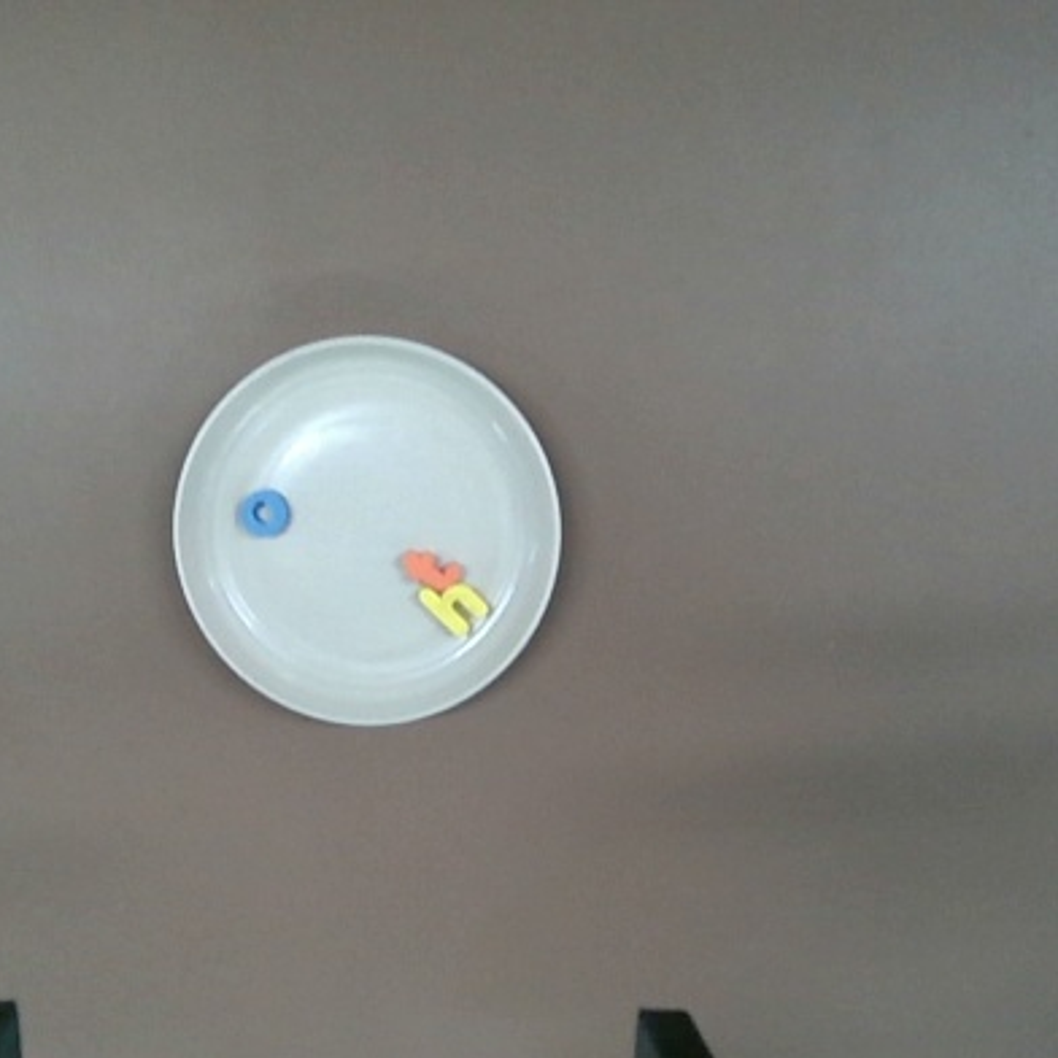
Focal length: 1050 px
Find the true width of the beige plate at x=349, y=435. Reply in plain English.

Approximately 0.20m.

Compute the depth of the beige plate at x=349, y=435 in camera coordinates. Reply in plain English.

That's 0.54m.

